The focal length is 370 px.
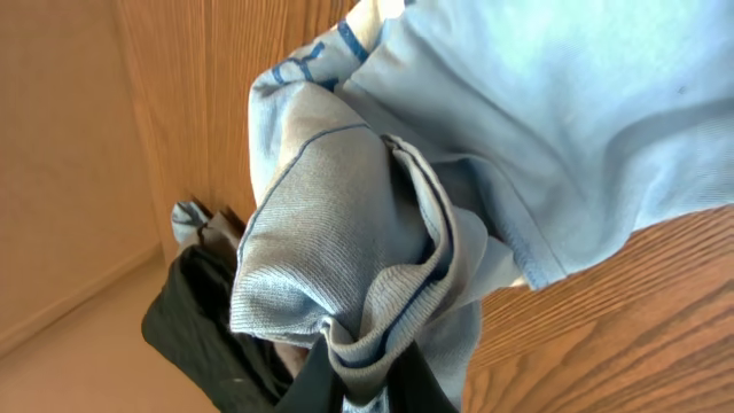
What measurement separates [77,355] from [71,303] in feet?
0.32

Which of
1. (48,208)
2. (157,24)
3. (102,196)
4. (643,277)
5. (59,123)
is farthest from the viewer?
(102,196)

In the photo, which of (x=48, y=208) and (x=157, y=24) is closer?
(x=157, y=24)

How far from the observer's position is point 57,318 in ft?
2.28

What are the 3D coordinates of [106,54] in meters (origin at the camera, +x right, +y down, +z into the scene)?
(-0.313, -0.183, 0.440)

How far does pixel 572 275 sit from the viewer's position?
0.735ft

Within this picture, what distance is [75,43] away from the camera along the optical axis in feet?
1.34

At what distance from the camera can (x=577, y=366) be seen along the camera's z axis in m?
0.26

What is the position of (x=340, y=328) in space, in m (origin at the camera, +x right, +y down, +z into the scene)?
(-0.007, 0.028, 0.086)

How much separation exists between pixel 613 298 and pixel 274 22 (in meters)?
0.29

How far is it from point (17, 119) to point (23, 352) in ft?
1.65

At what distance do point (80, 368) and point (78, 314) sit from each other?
0.10 meters

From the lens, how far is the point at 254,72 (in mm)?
313

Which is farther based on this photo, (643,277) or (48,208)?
(48,208)

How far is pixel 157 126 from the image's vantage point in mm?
499

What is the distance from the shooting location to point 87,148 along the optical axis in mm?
507

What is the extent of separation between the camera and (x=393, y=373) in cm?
6.9
